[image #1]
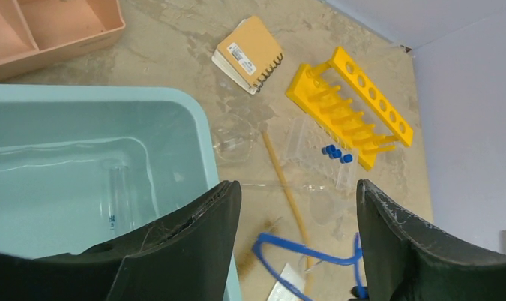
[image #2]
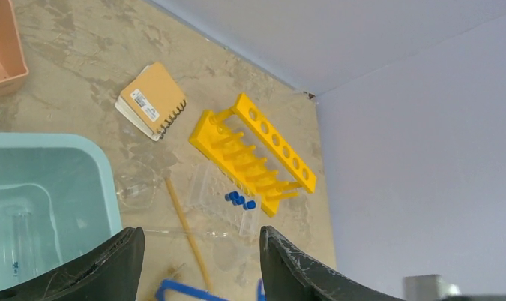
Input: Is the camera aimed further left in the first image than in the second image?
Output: Yes.
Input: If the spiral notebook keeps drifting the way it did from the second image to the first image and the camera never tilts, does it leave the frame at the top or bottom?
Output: Top.
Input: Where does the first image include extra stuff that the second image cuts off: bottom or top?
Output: Bottom.
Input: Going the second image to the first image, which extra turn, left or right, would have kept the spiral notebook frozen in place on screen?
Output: Right.
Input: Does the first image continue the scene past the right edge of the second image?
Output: No.
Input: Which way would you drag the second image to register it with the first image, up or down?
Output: Up.
